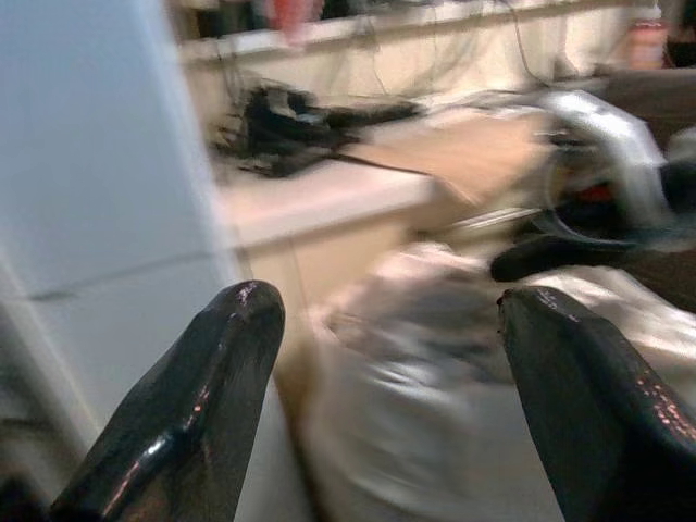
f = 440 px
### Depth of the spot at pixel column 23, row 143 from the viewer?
260 mm

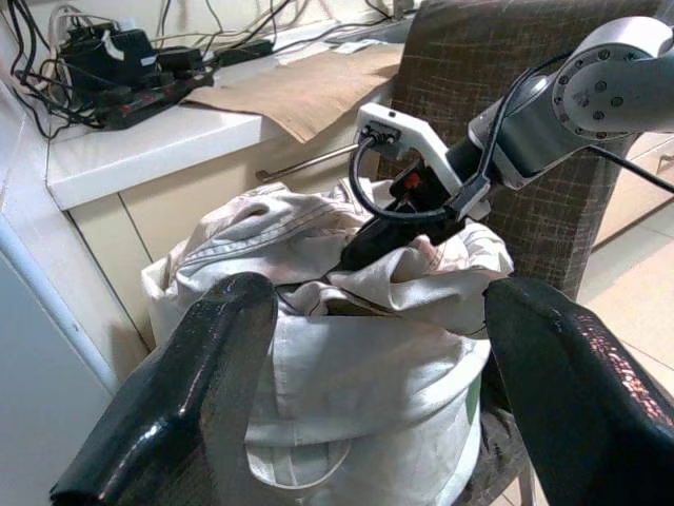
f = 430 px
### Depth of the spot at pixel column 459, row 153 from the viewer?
287 mm

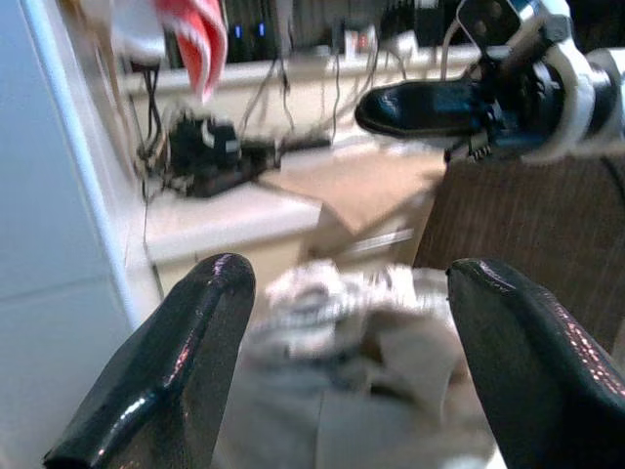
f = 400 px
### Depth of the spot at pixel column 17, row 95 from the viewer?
272 mm

